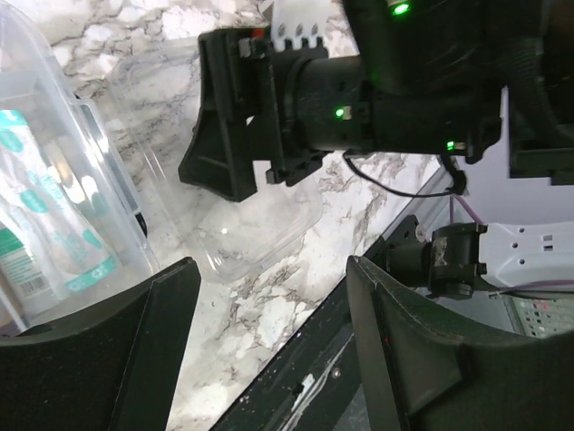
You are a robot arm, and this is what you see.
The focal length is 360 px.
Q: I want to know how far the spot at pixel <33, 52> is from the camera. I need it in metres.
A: 0.159m
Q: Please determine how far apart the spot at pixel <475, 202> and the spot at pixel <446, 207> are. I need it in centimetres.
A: 9.8cm
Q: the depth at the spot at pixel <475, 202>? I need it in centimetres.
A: 71.6cm
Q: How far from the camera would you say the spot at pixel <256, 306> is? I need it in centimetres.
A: 36.7cm
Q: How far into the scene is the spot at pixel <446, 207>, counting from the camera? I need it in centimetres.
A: 66.5cm
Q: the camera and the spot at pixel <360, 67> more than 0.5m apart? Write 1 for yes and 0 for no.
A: 0
